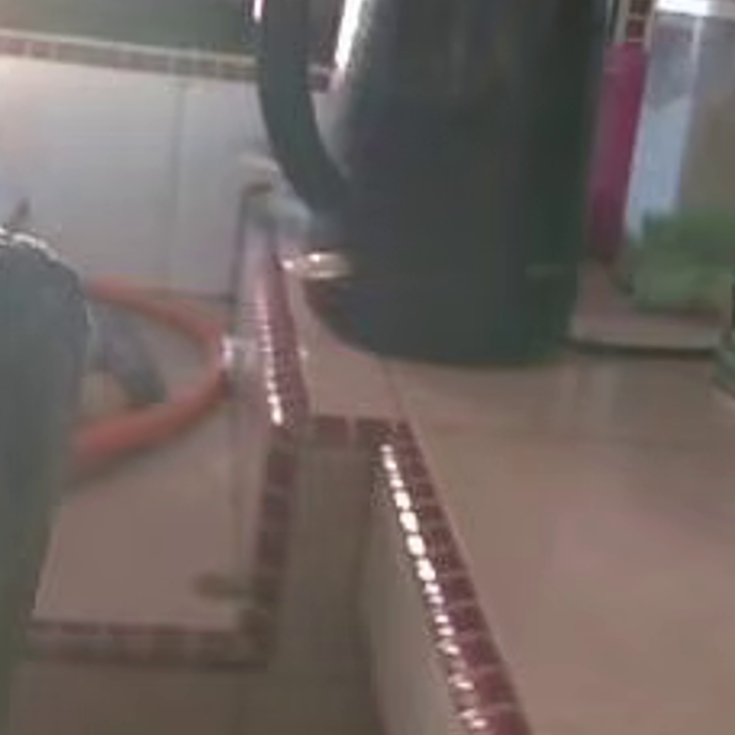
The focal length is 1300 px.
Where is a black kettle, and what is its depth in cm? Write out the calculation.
Pixel: (449, 104)
Edges: (254, 77), (591, 116)
Apparent span = √((591 - 254)² + (116 - 77)²) = 339 px
Actual span ≈ 17.0 cm
Depth = focal length · actual span / apparent span = 1300 · 17.0 / 339 = 65.2 cm
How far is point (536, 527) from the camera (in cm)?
47.7
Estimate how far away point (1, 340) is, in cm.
8.2
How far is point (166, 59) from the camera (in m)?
1.032
